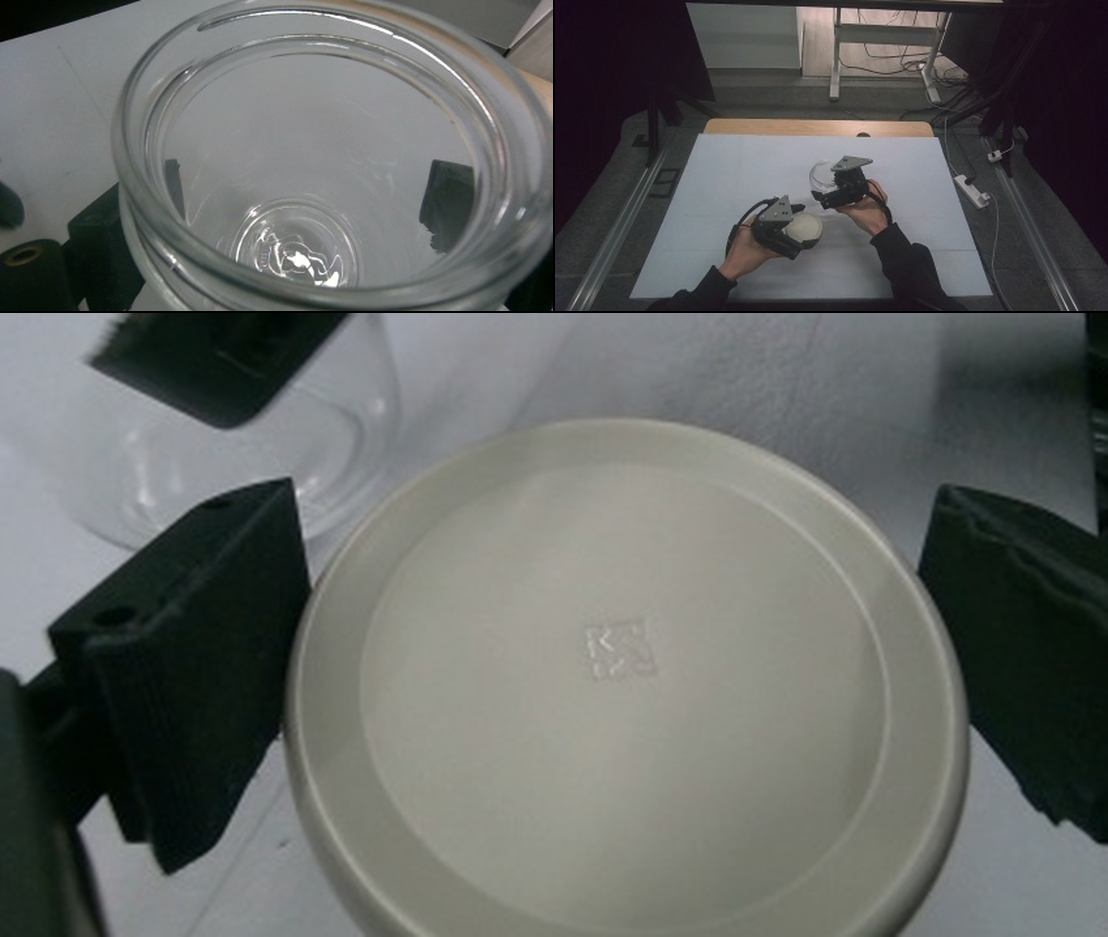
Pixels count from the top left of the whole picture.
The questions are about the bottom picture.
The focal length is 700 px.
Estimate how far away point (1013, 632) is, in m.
0.071
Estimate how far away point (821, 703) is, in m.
0.073
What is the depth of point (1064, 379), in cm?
27.6
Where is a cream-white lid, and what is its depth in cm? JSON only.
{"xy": [628, 693], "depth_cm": 7.4}
